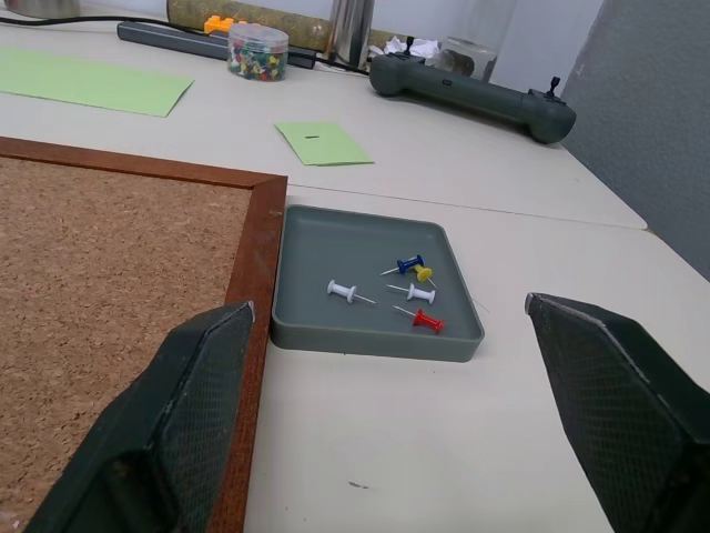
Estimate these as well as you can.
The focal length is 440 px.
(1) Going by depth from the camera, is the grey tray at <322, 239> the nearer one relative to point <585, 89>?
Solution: Yes.
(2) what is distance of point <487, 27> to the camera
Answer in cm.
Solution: Roughly 60.0 cm.
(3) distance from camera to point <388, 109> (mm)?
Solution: Roughly 477 mm.
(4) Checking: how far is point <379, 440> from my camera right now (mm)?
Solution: Roughly 154 mm.
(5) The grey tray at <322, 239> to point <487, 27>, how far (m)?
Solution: Roughly 0.525 m.
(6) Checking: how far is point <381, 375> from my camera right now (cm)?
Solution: Roughly 18.2 cm.
